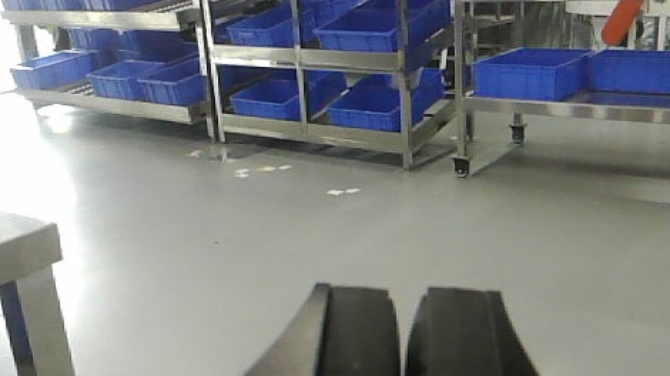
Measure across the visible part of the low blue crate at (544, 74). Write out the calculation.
True size ≈ 48.0 cm
Edge pixels: (473, 74), (585, 74)
Apparent size = 585 - 473 = 112 px
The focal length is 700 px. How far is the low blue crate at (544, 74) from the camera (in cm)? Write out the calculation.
Distance = focal length · true size / apparent size = 700 · 48.0 / 112 = 300.0 cm
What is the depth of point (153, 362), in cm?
181.0
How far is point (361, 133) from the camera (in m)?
3.300
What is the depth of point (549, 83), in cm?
285.5
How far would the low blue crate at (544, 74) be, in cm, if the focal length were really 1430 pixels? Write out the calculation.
Distance = focal length · true size / apparent size = 1430 · 48.0 / 112 = 612.9 cm
